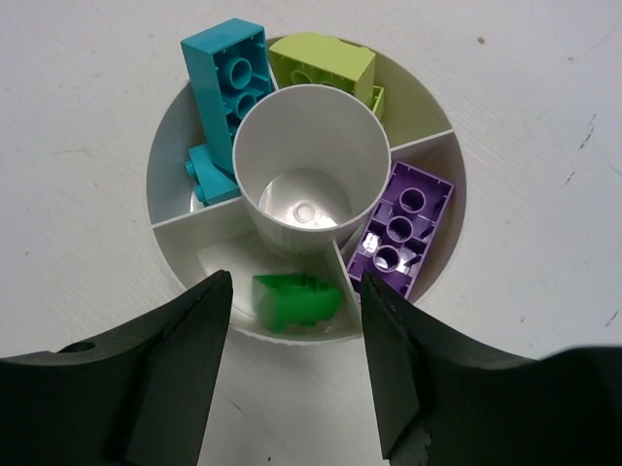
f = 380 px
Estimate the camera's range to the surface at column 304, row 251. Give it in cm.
17.9 cm.
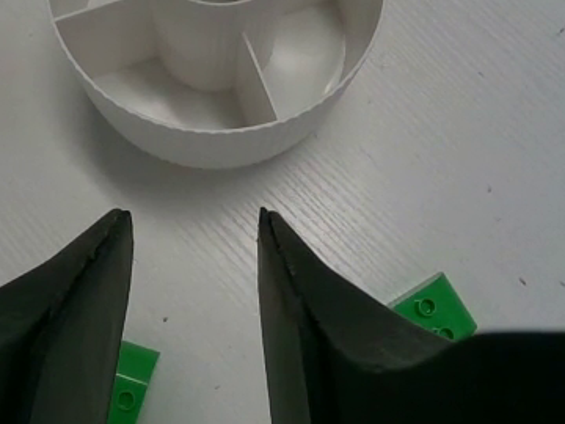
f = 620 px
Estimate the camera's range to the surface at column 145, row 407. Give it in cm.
31.1 cm.
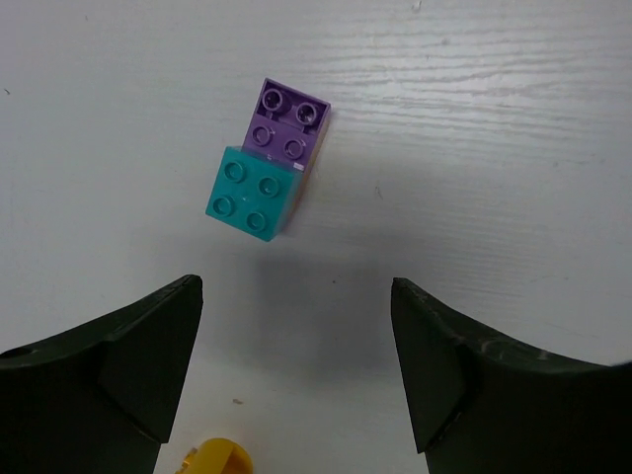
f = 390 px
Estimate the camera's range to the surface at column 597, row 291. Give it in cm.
18.1 cm.
